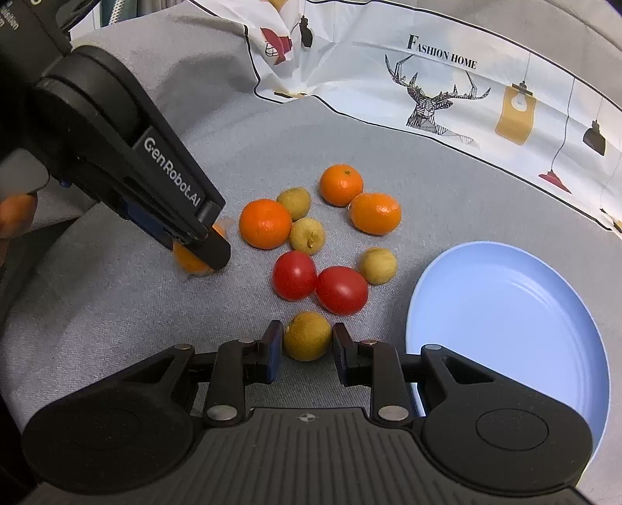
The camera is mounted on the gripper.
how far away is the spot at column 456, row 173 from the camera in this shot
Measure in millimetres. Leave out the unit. 318
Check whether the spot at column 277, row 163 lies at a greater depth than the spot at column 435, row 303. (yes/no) yes
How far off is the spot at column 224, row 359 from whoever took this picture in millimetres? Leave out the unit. 85
